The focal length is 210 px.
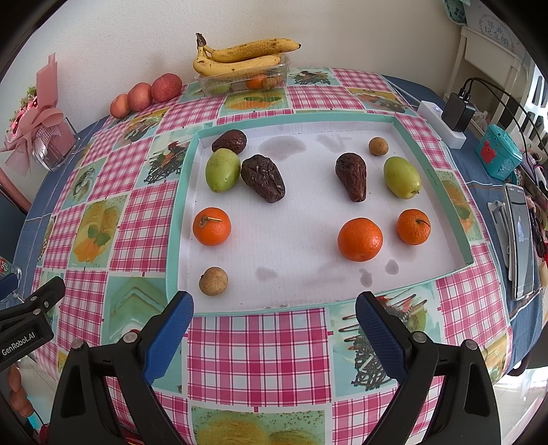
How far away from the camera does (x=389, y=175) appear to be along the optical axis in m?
0.19

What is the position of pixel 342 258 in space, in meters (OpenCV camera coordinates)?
(0.062, 0.021, 0.180)

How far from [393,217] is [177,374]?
0.26 meters

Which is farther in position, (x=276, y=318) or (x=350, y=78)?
(x=350, y=78)

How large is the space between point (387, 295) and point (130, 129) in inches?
20.34

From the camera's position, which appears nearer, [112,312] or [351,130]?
[112,312]

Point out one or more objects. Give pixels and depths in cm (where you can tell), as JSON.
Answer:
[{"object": "pink checked tablecloth", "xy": [260, 345], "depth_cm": 15.4}, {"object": "shallow teal-rimmed tray", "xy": [184, 170], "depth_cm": 21.3}, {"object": "clear plastic box", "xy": [246, 83]}]

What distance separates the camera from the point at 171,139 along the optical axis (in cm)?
28.7

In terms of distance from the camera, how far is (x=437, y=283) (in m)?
0.16

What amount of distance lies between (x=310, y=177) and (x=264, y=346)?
0.17 meters

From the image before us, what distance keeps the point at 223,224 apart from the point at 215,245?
2.1 cm

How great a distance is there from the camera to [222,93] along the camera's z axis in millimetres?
339

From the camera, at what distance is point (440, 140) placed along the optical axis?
0.796 feet

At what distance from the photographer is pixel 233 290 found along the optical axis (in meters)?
0.18

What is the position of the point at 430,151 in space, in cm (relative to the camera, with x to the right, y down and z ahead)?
(24.2, -13.0, 23.9)

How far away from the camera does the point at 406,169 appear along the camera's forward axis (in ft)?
0.58

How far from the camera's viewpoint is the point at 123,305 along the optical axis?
6.87 inches

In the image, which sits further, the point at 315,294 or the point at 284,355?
the point at 315,294
